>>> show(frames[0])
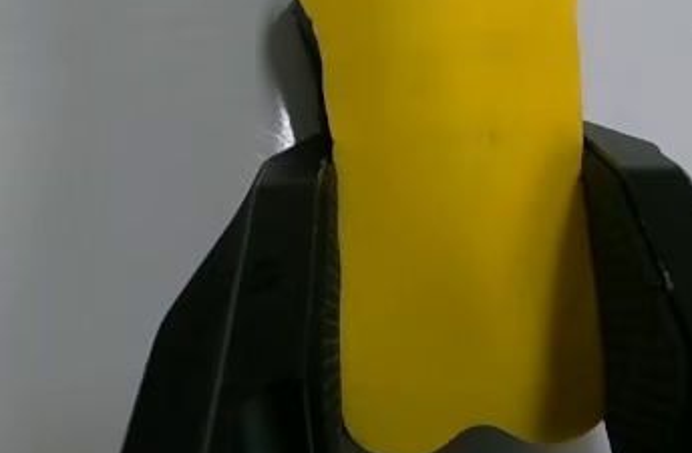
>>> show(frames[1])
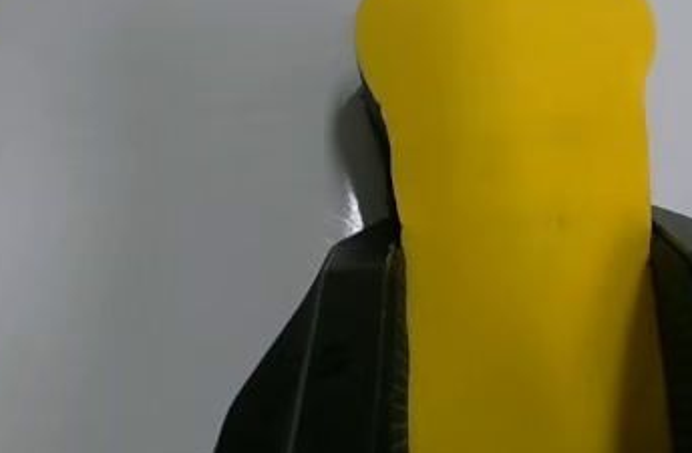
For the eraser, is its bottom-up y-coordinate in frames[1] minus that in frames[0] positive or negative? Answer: negative
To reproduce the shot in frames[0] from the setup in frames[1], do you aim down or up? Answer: down
